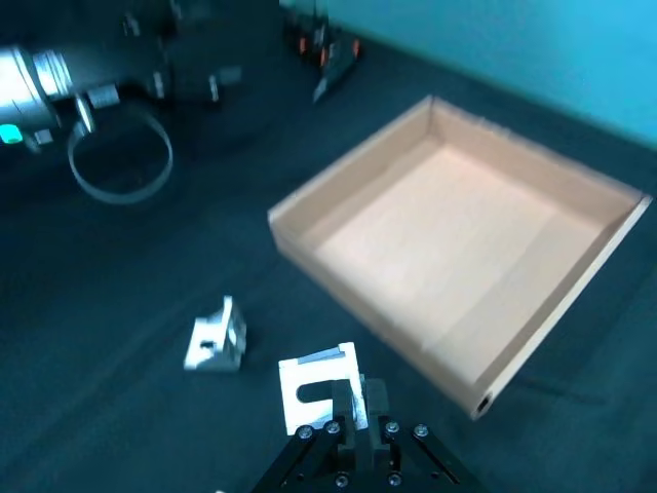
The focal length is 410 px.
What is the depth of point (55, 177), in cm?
42.1
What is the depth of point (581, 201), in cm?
33.0
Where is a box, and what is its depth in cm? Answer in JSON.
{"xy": [457, 235], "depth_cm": 33.4}
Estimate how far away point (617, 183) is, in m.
0.36
